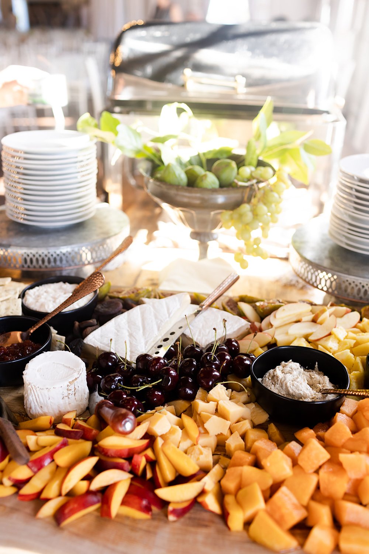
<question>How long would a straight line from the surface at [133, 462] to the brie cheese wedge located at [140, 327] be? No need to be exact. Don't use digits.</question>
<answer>Two hundred thirty millimetres.</answer>
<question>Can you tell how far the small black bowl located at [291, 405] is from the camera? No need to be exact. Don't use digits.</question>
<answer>Seven hundred ninety-four millimetres.</answer>
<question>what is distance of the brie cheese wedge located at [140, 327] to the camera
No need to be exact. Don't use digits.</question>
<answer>Nine hundred forty-five millimetres.</answer>
